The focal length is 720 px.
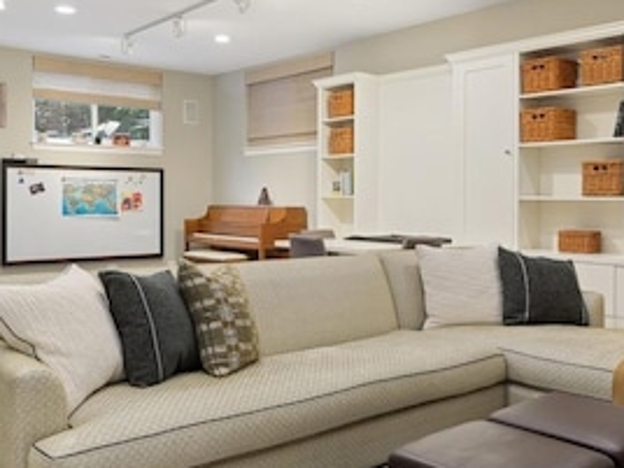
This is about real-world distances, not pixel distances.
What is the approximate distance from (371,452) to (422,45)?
4137 millimetres

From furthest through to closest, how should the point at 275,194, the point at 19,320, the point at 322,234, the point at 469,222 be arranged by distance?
1. the point at 275,194
2. the point at 322,234
3. the point at 469,222
4. the point at 19,320

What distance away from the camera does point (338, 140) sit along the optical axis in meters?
6.43

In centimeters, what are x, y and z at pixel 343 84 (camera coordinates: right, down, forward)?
(27, -131, 628)

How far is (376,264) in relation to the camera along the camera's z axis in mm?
3631

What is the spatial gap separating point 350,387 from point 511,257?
151cm

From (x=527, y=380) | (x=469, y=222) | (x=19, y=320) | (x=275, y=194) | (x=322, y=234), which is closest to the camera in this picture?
(x=19, y=320)

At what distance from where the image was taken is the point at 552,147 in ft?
16.9

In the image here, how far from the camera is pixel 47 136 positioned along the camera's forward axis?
7249 millimetres

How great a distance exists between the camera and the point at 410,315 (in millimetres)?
3602

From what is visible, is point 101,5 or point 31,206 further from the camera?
point 31,206

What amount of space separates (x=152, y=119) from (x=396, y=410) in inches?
238

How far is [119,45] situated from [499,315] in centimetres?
482

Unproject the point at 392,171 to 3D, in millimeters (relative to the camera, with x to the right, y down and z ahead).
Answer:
(654, -521, 5952)

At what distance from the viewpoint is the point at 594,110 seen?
16.2 ft

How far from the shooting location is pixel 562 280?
3.62 metres

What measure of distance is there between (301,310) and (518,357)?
94 cm

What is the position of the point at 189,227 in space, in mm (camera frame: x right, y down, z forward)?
(-1382, -80, 7964)

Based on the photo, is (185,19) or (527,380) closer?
(527,380)

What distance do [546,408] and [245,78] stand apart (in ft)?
20.6

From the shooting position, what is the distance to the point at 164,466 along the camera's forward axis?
2.00 meters

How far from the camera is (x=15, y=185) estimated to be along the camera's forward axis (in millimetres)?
6925

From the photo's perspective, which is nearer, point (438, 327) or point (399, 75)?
point (438, 327)
